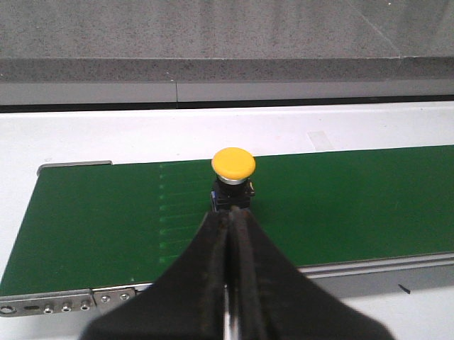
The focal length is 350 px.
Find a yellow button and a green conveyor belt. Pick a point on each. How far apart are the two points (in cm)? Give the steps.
Yellow button: at (232, 163), depth: about 30.5 cm
Green conveyor belt: at (103, 226), depth: about 33.4 cm
Offset in the image plane: about 13.7 cm
Depth offset = 33.4 - 30.5 = 2.9 cm
Distance = sqrt(offset in the image plane^2 + depth offset^2) = sqrt(13.7^2 + 2.9^2) = 14.0 cm
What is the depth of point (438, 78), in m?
0.62
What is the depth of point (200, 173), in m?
0.39
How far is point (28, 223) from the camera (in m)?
0.33
